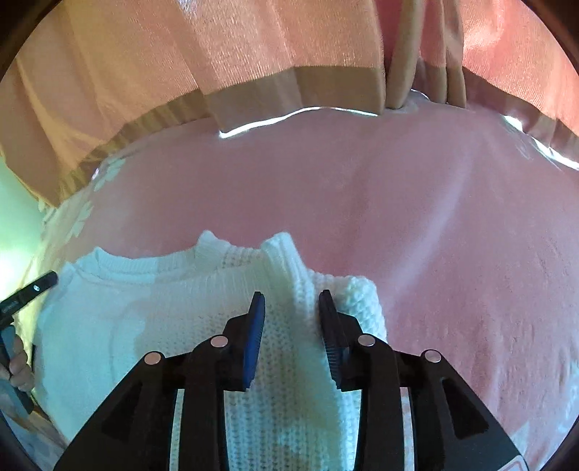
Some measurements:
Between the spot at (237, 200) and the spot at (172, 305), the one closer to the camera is the spot at (172, 305).
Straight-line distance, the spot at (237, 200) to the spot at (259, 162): 6.4 cm.
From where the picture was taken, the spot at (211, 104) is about 28.4 cm away.
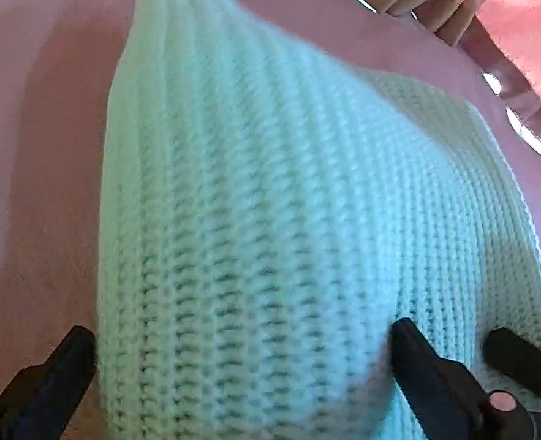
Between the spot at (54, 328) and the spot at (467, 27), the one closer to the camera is the spot at (54, 328).
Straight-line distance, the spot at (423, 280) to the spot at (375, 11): 39.9 cm.
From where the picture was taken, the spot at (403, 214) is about 13.6 cm away.
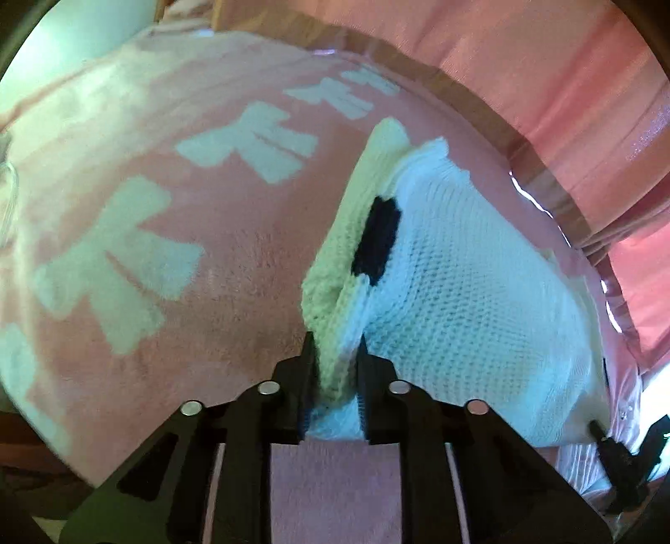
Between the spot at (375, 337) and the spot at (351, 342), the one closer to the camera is the spot at (351, 342).
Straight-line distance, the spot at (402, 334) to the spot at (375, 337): 1.8 cm.
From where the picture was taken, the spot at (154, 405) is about 9.2 cm away.
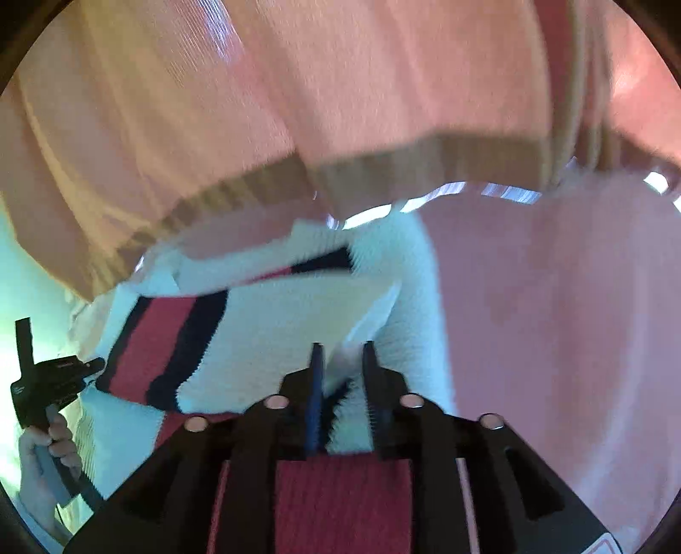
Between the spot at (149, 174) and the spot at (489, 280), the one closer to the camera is the spot at (489, 280).
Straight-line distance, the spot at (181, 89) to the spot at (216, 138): 9.0 cm.
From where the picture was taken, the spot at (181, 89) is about 20.9 cm away.
